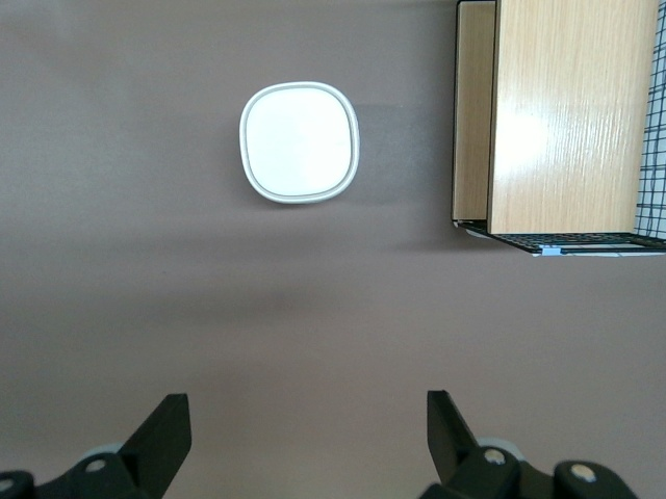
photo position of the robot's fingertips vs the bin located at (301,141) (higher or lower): Lower.
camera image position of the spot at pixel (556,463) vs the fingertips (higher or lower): Lower.
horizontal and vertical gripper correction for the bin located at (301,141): 0.032 m to the left; 0.135 m up.
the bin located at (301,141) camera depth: 0.442 m.
